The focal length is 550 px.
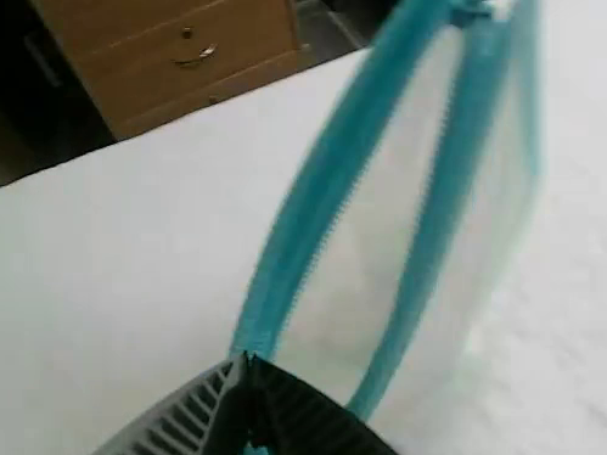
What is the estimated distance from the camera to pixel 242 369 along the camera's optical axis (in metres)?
0.122

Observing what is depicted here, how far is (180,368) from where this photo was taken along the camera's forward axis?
0.327m

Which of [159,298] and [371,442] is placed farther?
[159,298]

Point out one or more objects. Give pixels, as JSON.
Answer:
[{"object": "teal zip", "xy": [303, 243]}]

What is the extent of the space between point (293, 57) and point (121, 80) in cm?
41.0

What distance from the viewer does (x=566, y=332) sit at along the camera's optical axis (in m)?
0.320

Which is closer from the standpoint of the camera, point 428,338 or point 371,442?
point 371,442

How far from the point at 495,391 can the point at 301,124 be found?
220mm

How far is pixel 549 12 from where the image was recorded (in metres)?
0.441

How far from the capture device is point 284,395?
0.381 ft

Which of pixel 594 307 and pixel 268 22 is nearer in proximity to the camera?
pixel 594 307

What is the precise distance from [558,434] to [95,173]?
34.0 centimetres

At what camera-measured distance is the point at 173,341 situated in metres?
0.336

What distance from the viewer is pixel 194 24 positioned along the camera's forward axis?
122.0 cm

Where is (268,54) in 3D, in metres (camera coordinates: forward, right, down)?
(1.336, -0.085, -0.414)

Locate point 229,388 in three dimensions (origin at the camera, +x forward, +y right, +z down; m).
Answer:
(0.112, -0.015, 0.033)

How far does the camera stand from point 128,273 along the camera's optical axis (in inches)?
14.23

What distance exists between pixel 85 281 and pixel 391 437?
217 mm
